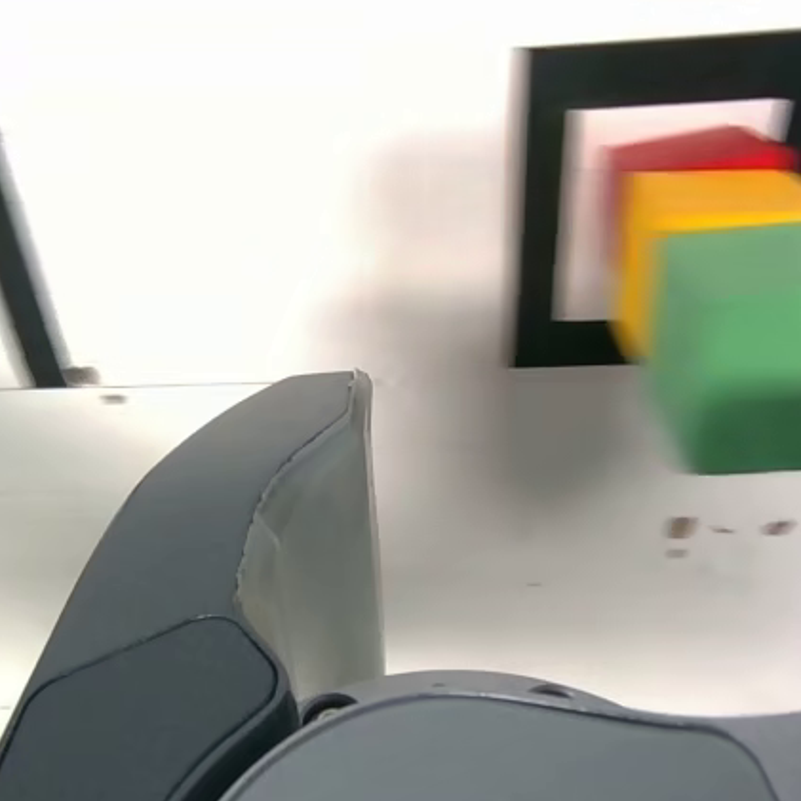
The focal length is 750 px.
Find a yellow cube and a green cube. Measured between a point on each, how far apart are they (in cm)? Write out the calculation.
Yellow cube: at (664, 200), depth: about 18.0 cm
Green cube: at (788, 328), depth: about 13.8 cm
Gap across the image: about 3.8 cm
Depth gap = 18.0 - 13.8 = 4.2 cm
Total distance = sqrt(gap across the image^2 + depth gap^2) = sqrt(3.8^2 + 4.2^2) = 5.7 cm
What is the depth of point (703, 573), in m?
0.325
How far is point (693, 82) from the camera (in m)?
0.223
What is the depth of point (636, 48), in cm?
21.9
